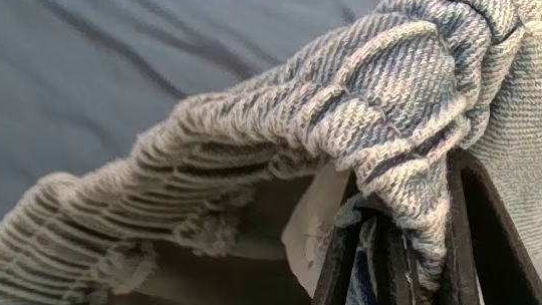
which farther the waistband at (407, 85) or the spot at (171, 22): the spot at (171, 22)
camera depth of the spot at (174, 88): 74 cm
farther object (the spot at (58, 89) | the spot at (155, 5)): the spot at (155, 5)
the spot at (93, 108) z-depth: 69 cm
